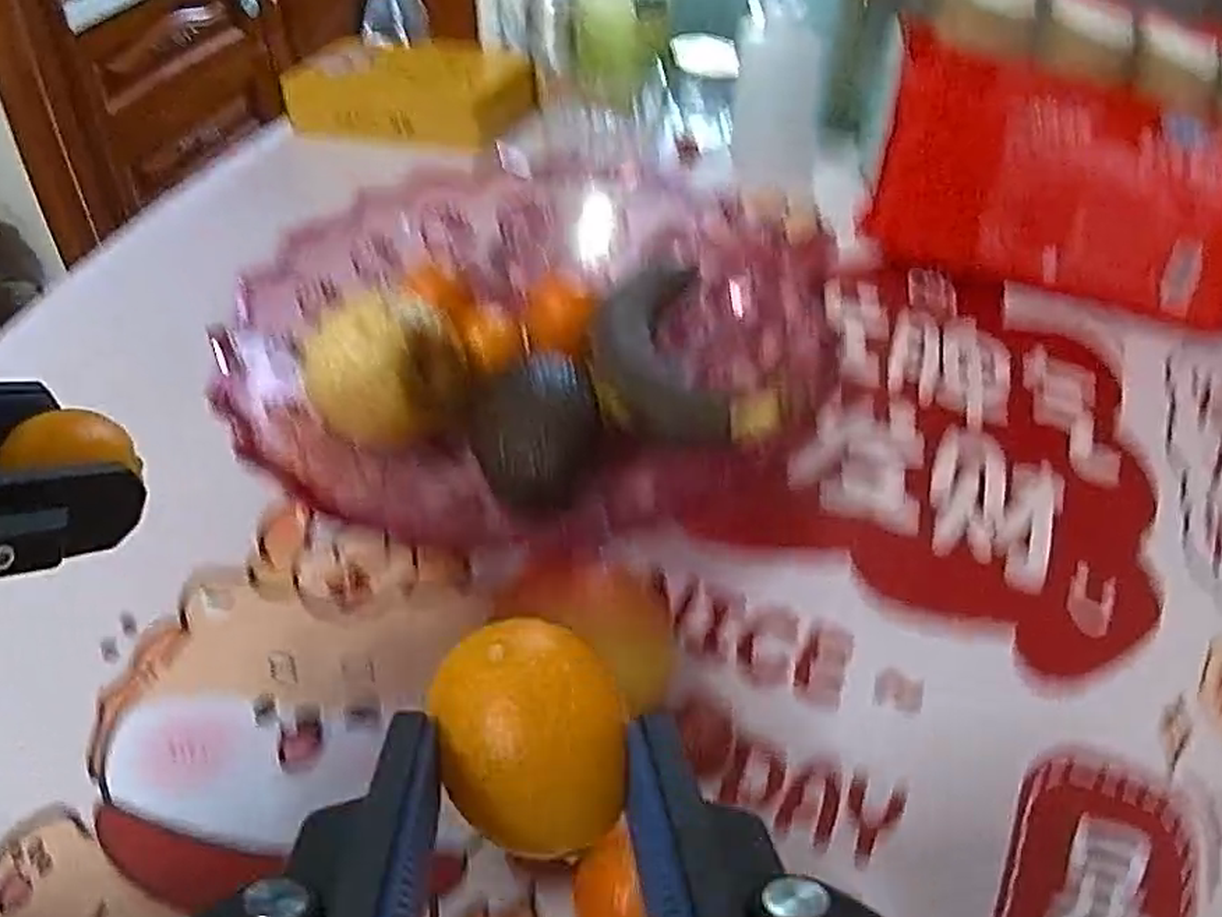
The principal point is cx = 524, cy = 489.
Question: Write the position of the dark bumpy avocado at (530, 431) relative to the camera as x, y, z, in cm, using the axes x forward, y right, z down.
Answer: 33.6, 0.0, -3.3

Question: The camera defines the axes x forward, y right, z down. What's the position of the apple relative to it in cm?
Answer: 27.5, 2.3, 2.8

